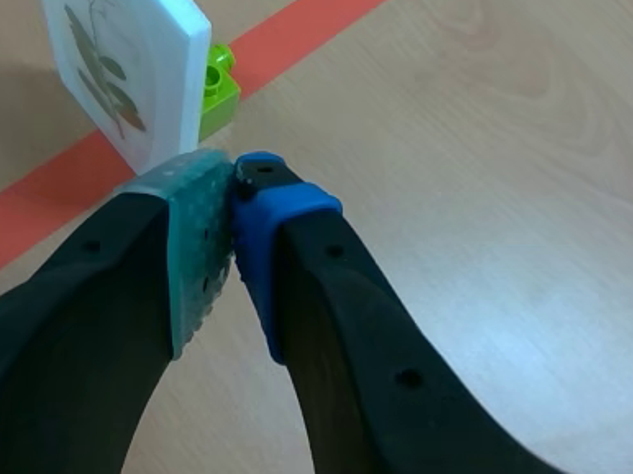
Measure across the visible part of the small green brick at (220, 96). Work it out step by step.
Physical span: about 2.7 cm
Edges: (217, 130), (227, 45)
Span in the image = sqrt((227 - 217)^2 + (130 - 45)^2) = 86 px
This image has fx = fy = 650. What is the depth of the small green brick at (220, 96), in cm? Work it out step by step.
Depth = focal length * physical span / span in the image = 650 * 2.7 / 86 = 20.4 cm
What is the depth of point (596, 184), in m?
0.23
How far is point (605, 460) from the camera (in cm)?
18.9
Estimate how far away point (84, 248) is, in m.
0.09
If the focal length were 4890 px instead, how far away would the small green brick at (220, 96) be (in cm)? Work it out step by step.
Depth = focal length * physical span / span in the image = 4890 * 2.7 / 86 = 153.5 cm
